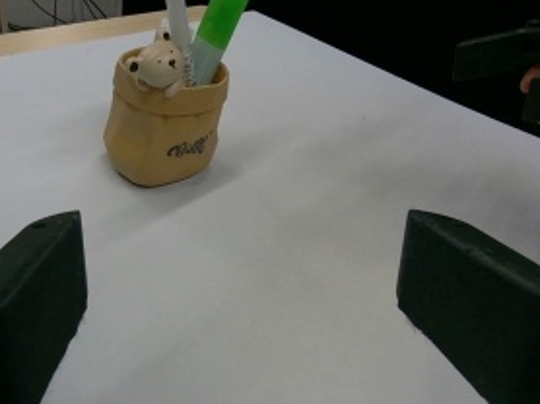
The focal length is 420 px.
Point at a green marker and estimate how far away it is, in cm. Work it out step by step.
Position in the image: (228, 0)
Edge pixels: (198, 27), (229, 40)
Span in pixels = √((229 − 198)² + (40 − 27)²) = 34 px
True span ≈ 2.3 cm
Distance from the camera = focal length × true span / span in pixels = 420 × 2.3 / 34 = 28.4 cm
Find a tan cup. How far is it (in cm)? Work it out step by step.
Position in the image: (162, 131)
Edge pixels: (111, 112), (216, 131)
Span in pixels = √((216 − 111)² + (131 − 112)²) = 107 px
True span ≈ 7.3 cm
Distance from the camera = focal length × true span / span in pixels = 420 × 7.3 / 107 = 28.7 cm
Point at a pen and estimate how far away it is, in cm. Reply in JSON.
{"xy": [177, 2], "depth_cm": 23.6}
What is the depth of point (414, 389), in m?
0.222
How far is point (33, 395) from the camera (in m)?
0.074
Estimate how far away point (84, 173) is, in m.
0.305
